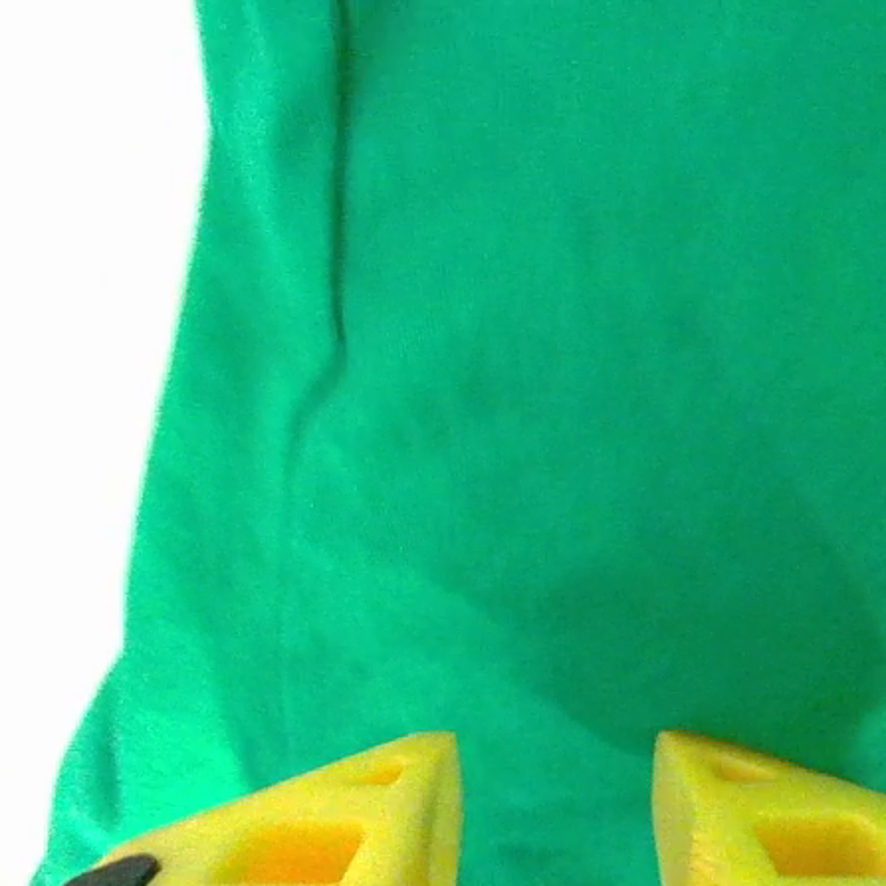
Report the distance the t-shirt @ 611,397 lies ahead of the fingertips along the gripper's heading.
Approx. 1.7 cm.
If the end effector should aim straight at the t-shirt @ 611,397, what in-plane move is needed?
Translate 0.6 cm to the right and 4.1 cm up.
